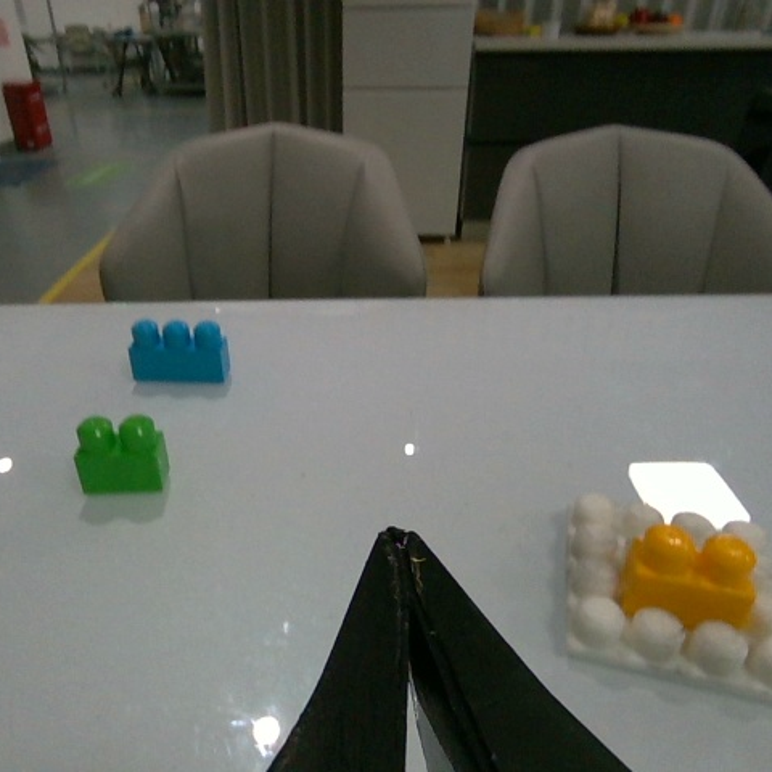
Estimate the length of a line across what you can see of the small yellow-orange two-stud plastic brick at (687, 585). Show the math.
True span ~ 4.5 cm
Edge pixels: (682, 623), (694, 547)
Apparent span = sqrt((694 - 682)**2 + (623 - 547)**2) = 77 px
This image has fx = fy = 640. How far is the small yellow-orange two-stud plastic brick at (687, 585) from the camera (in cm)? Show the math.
Depth = focal length * true span / apparent span = 640 * 4.5 / 77 = 37.4 cm
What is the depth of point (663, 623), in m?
0.365
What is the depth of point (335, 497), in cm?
51.0
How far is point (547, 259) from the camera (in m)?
0.996
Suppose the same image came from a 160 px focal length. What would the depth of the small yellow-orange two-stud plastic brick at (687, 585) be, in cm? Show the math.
Depth = focal length * true span / apparent span = 160 * 4.5 / 77 = 9.4 cm
